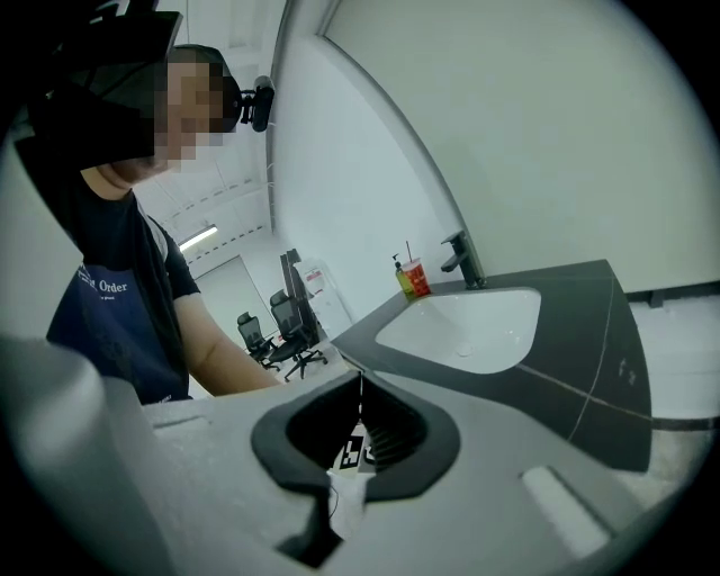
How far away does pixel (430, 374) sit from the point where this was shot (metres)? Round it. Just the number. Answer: 0.29
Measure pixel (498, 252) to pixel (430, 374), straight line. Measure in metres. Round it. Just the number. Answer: 0.60
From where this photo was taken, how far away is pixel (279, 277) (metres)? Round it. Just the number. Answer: 3.90
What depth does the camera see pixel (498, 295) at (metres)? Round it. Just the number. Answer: 0.40
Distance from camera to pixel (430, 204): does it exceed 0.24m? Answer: yes
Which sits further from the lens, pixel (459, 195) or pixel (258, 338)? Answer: pixel (258, 338)
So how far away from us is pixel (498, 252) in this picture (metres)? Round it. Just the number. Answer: 0.57
